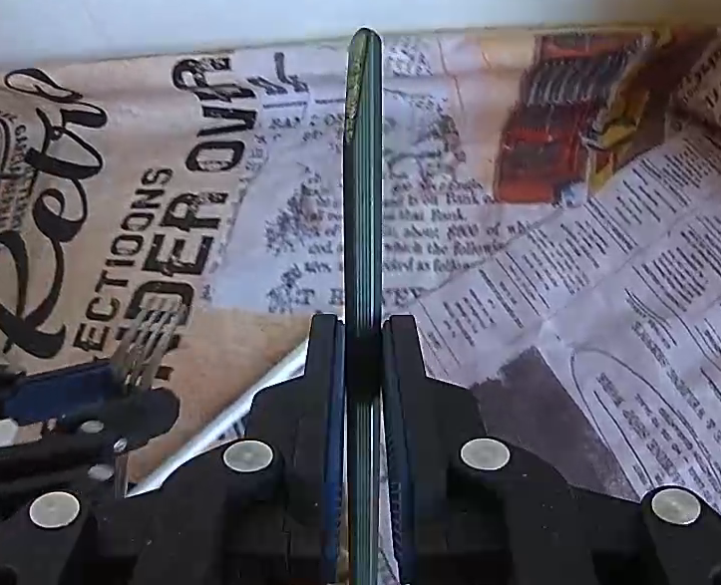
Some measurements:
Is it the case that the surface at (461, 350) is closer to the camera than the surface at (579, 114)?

Yes.

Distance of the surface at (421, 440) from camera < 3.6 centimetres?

No.

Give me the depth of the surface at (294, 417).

9.2 centimetres.

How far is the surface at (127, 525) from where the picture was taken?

7.2 centimetres.

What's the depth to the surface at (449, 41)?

32.0 centimetres.

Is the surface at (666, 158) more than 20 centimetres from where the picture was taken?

Yes.

